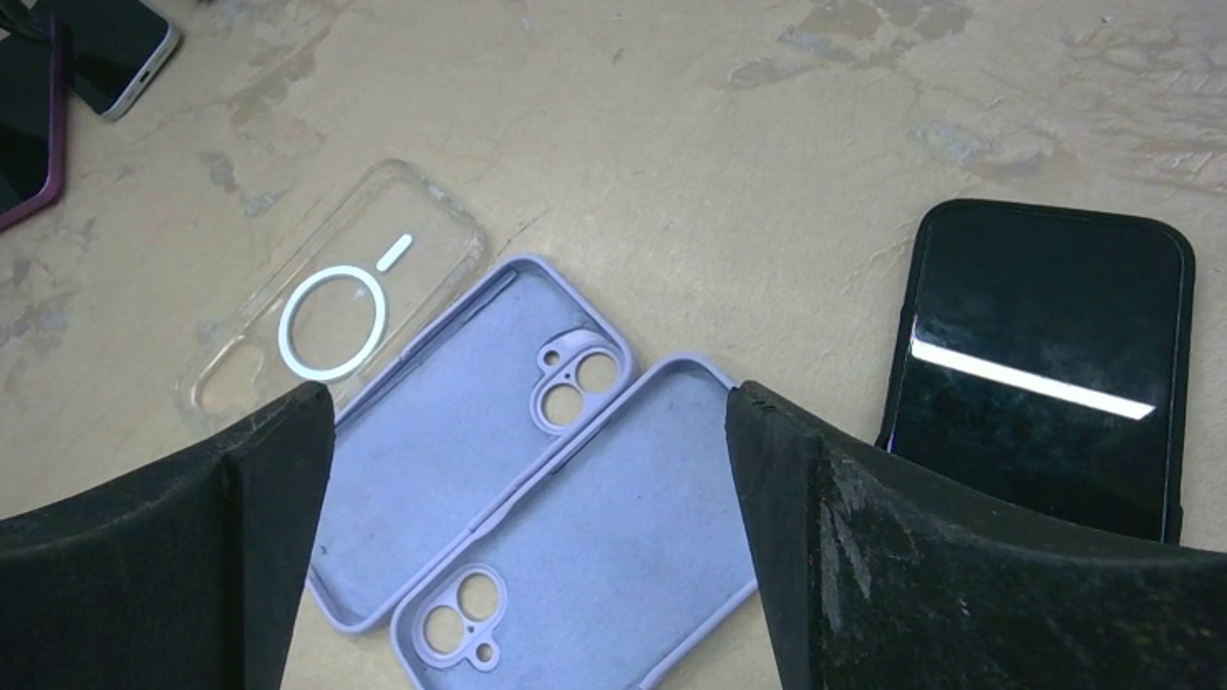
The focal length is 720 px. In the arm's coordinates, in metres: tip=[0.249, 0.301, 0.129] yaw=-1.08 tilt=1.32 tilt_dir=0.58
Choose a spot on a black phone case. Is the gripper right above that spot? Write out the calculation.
Black phone case: pixel (1176, 490)
Going straight down, the gripper lands at: (645, 492)
Error right in the image: about 0.149 m
Error up in the image: about -0.010 m
Image right, in the arm's axes = (cos(yaw), sin(yaw)) = (cos(-1.08), sin(-1.08)) = (0.471, -0.882)
Image up, in the arm's axes = (-sin(yaw), cos(yaw)) = (0.882, 0.471)
Move = error right * image right + error up * image up = 0.149 * (0.471, -0.882) + (-0.010) * (0.882, 0.471) = (0.061, -0.136) m
Goal = tip + move = (0.249, 0.301) + (0.061, -0.136) = (0.310, 0.165) m
Length of the move = sqrt(0.061^2 + (-0.136)^2) = 0.149 m
Lined up (within 0.02 m)? 0.149 >= 0.02, so no
